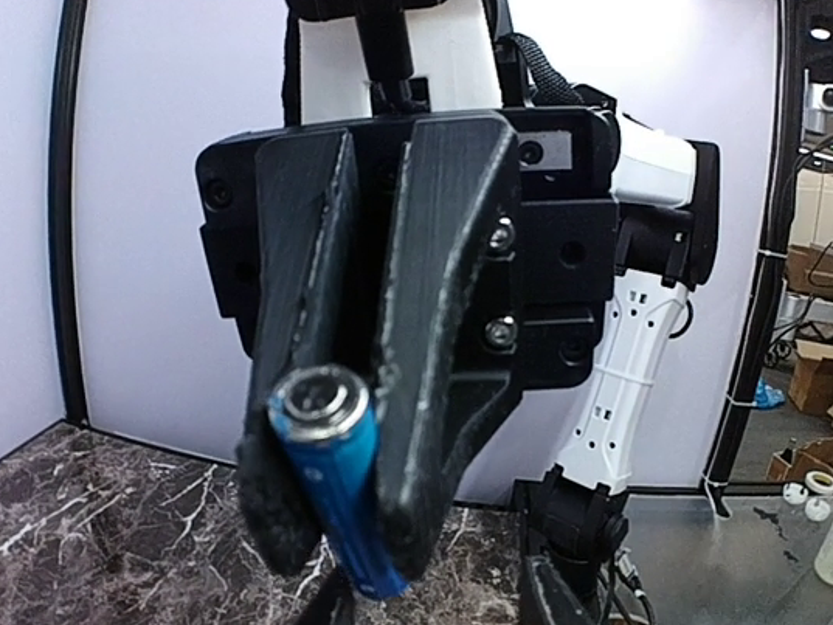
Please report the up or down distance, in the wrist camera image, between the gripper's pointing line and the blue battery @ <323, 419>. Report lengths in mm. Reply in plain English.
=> For the arm to point straight at the blue battery @ <323, 419>, its up/down shift in the gripper's own frame is 56 mm up.
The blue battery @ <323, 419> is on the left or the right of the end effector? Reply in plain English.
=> Relative to the end effector, the blue battery @ <323, 419> falls on the left.
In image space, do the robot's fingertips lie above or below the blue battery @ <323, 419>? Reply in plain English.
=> The robot's fingertips appear below the blue battery @ <323, 419> in the image.
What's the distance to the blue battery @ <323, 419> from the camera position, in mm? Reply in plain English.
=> The depth of the blue battery @ <323, 419> is 50 mm.
